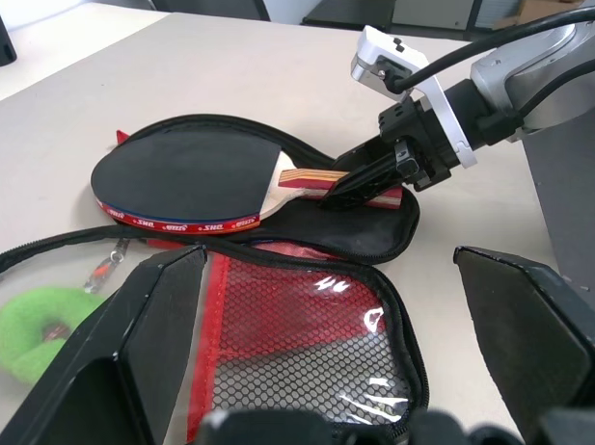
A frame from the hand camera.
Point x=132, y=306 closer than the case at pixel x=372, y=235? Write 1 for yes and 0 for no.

1

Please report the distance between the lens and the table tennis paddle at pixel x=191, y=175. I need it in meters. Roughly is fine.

That's 0.33 meters.

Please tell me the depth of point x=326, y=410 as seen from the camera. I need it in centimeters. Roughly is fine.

Around 19 centimeters.

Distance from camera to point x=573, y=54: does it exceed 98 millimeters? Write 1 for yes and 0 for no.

1

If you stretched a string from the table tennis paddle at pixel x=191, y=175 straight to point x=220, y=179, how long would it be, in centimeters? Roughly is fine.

I get 3 centimeters.

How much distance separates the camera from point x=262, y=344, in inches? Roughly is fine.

Around 8 inches.

